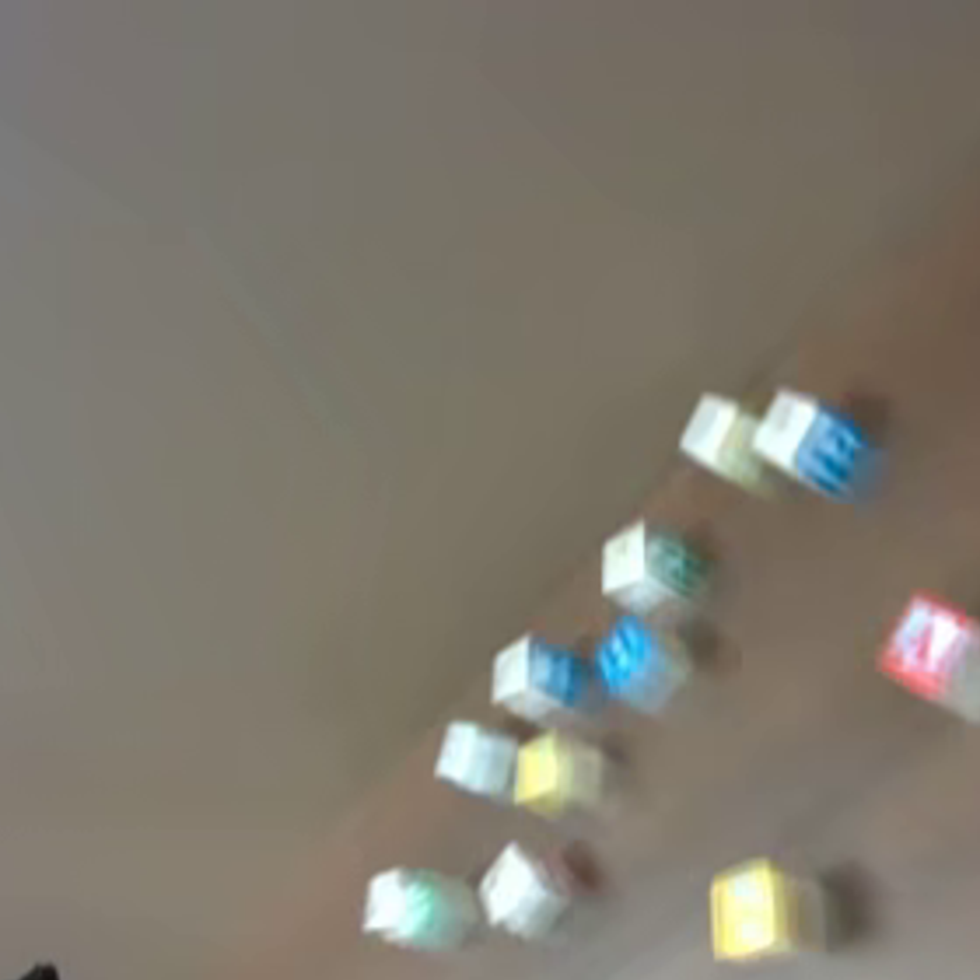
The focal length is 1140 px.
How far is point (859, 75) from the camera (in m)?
0.474
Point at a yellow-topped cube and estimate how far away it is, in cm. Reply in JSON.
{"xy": [764, 911], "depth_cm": 41.0}
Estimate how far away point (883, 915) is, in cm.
40.6
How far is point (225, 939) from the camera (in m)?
0.831
